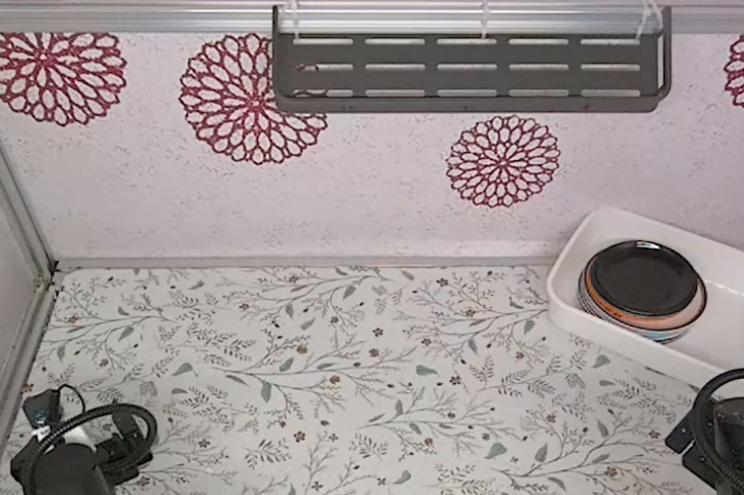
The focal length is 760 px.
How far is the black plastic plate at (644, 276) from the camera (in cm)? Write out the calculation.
Real size ≈ 15.8 cm
Edge pixels: (590, 264), (699, 288)
Apparent size = √((699 − 590)² + (288 − 264)²) = 112 px
Depth = focal length × real size ÷ apparent size = 760 × 15.8 ÷ 112 = 107.2 cm
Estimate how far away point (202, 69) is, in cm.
103.0
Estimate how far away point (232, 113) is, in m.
1.083
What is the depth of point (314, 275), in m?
1.230
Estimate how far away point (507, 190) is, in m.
1.204
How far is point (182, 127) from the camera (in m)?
1.097
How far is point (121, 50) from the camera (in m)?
1.005
